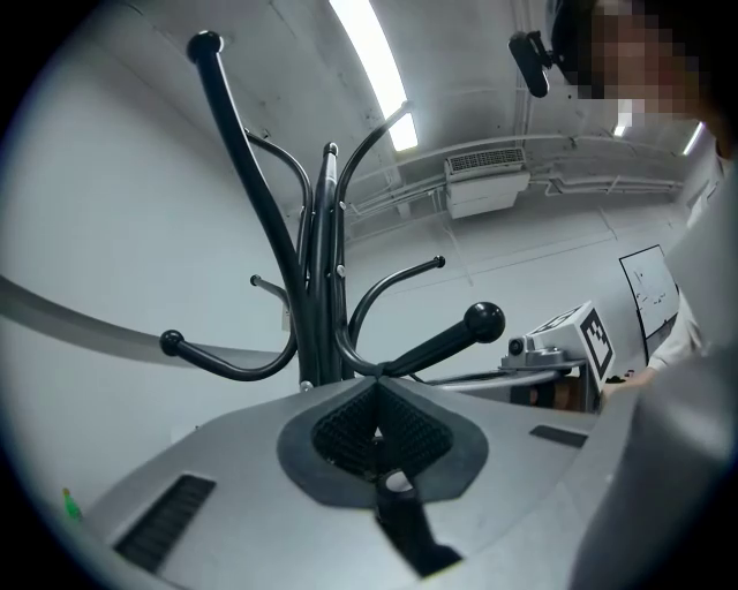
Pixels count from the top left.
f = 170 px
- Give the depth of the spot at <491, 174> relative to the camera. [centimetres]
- 142.9 centimetres
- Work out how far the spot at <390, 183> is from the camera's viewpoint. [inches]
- 72.0 inches
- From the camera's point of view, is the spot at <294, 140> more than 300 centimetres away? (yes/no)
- No
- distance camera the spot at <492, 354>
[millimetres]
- 1562 millimetres
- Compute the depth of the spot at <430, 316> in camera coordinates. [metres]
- 1.918 metres
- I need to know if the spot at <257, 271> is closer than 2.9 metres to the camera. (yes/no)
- Yes
